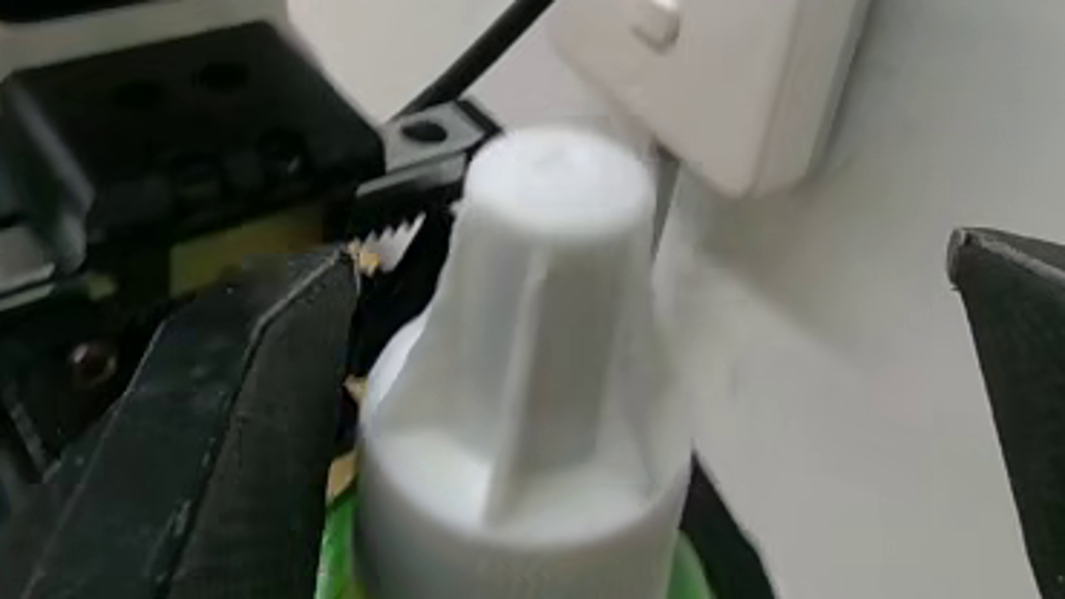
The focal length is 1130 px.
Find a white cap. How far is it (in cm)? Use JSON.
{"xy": [522, 421], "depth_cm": 8.9}
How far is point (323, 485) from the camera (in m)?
0.088
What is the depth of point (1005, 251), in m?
0.096
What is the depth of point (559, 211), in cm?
8.5
